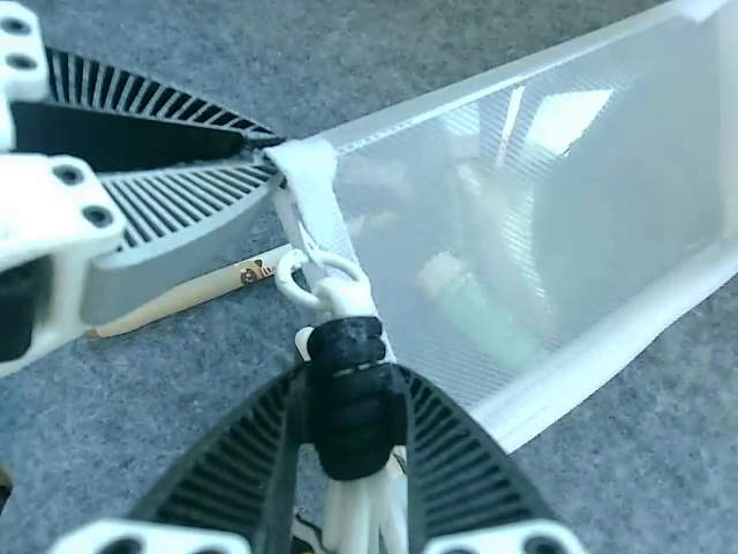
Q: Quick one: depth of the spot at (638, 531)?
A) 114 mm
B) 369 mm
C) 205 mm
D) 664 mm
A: C
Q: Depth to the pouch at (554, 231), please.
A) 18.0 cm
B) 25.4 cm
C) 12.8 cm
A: B
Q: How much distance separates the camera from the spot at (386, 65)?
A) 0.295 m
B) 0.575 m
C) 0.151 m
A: A
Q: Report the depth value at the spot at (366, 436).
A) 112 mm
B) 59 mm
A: A
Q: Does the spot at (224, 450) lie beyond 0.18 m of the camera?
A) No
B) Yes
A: A
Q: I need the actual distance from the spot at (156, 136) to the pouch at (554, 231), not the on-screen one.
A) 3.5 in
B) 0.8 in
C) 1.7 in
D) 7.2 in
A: D
